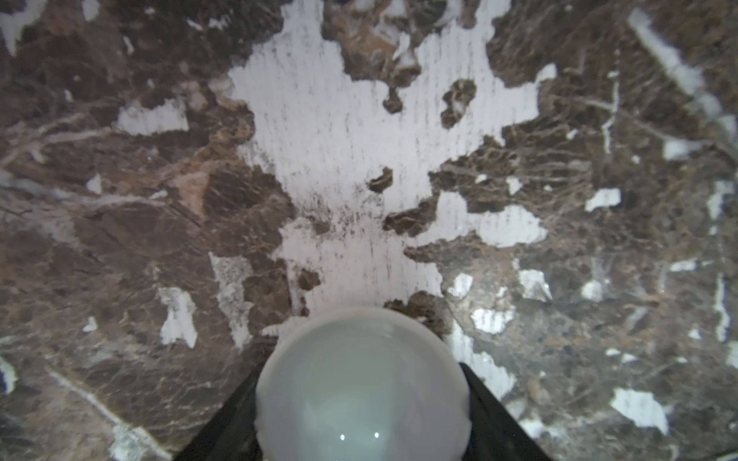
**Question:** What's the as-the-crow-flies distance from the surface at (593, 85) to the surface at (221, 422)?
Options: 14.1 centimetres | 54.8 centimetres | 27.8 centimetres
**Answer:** 14.1 centimetres

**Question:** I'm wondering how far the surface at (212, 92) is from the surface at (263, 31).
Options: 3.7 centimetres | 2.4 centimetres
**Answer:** 2.4 centimetres

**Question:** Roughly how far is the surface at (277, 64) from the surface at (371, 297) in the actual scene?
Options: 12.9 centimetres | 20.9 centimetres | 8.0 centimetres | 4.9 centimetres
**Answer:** 8.0 centimetres

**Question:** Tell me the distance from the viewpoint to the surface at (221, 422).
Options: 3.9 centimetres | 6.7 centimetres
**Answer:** 6.7 centimetres

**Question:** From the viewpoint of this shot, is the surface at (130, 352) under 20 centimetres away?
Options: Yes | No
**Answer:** Yes

